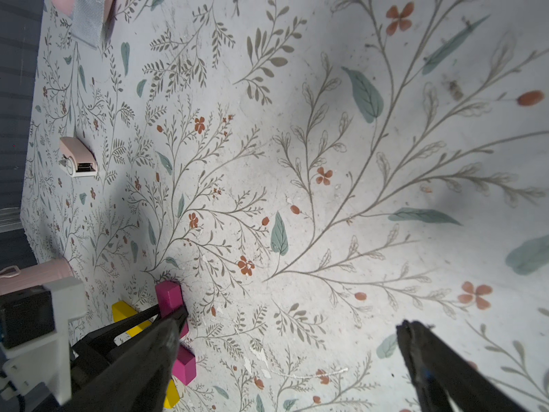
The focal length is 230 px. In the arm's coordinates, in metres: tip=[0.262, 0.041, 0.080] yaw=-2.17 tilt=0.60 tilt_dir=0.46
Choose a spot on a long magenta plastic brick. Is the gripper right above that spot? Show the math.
Long magenta plastic brick: pixel (184, 371)
Spot straight below the gripper: (352, 265)
Gap right in the image ≈ -0.194 m
Gap up in the image ≈ -0.170 m
Image right, in the arm's axes = (cos(yaw), sin(yaw)) = (cos(-2.17), sin(-2.17)) = (-0.564, -0.826)
Image up, in the arm's axes = (-sin(yaw), cos(yaw)) = (0.826, -0.564)
Move = gap right * image right + gap up * image up = -0.194 * (-0.564, -0.826) + (-0.170) * (0.826, -0.564) = (-0.031, 0.256) m
Target = tip + move = (0.262, 0.041) + (-0.031, 0.256) = (0.231, 0.297) m
Distance to move = sqrt((-0.031)^2 + 0.256^2) = 0.258 m
Lined up (within 0.02 m)? 0.258 >= 0.02, so no
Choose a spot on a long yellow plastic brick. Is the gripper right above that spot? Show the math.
Long yellow plastic brick: pixel (122, 309)
Spot straight below the gripper: (352, 265)
Gap right in the image ≈ -0.353 m
Gap up in the image ≈ -0.153 m
Image right, in the arm's axes = (cos(yaw), sin(yaw)) = (cos(-2.17), sin(-2.17)) = (-0.564, -0.826)
Image up, in the arm's axes = (-sin(yaw), cos(yaw)) = (0.826, -0.564)
Move = gap right * image right + gap up * image up = -0.353 * (-0.564, -0.826) + (-0.153) * (0.826, -0.564) = (0.073, 0.378) m
Target = tip + move = (0.262, 0.041) + (0.073, 0.378) = (0.335, 0.419) m
Distance to move = sqrt(0.073^2 + 0.378^2) = 0.385 m
Lined up (within 0.02 m)? 0.385 >= 0.02, so no
